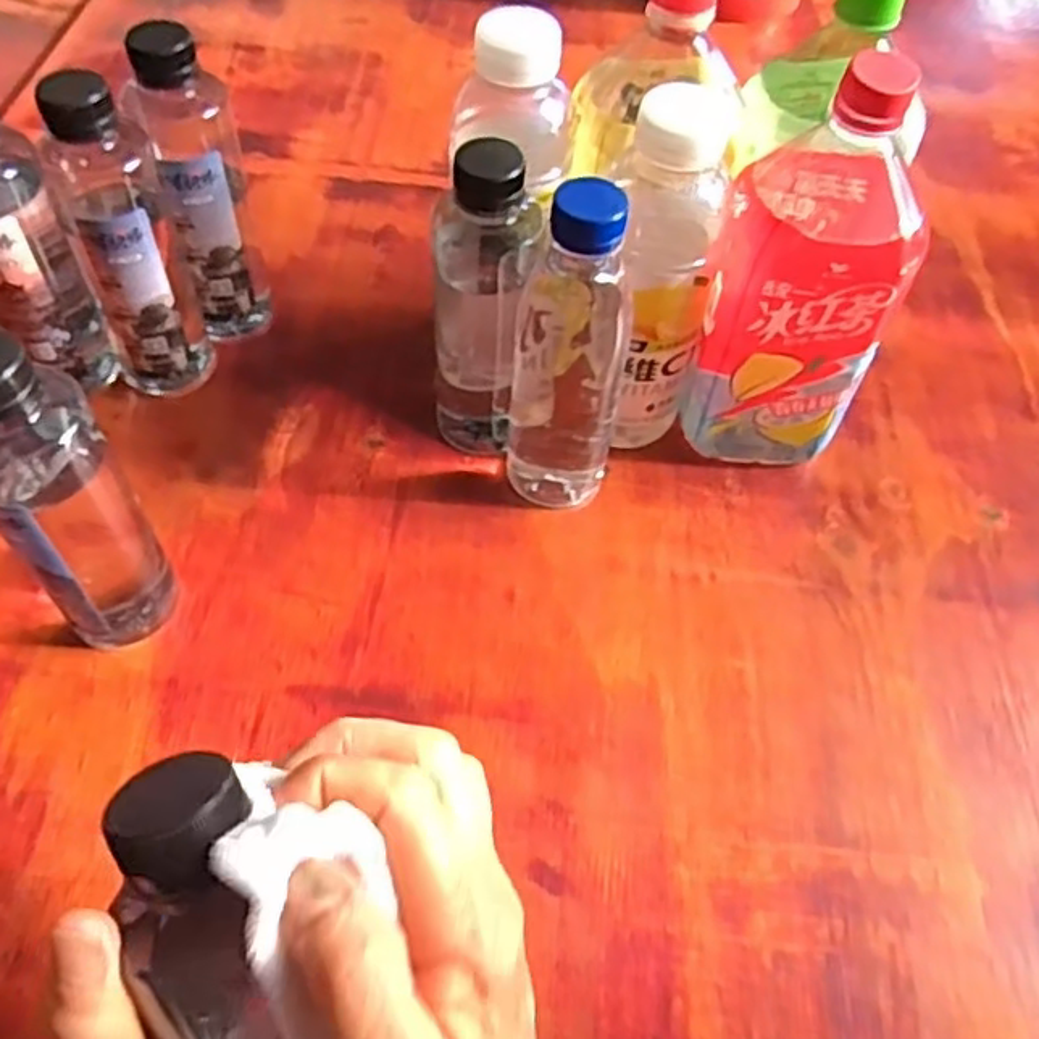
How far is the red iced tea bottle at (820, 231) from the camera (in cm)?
46.6
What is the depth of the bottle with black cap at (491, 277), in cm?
46.9
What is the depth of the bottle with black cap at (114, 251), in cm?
48.4
